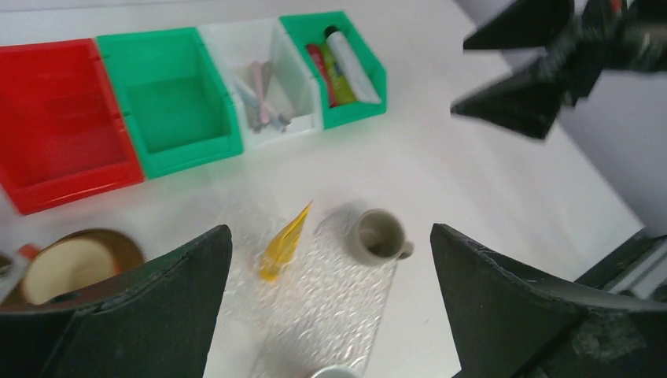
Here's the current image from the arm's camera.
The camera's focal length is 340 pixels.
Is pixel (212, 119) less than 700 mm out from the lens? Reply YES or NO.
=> YES
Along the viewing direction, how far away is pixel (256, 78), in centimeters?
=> 51 cm
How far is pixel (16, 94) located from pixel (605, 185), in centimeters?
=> 96 cm
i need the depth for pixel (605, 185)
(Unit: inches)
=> 26 in
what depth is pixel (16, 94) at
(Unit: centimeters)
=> 40 cm
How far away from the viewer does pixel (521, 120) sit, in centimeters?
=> 28 cm
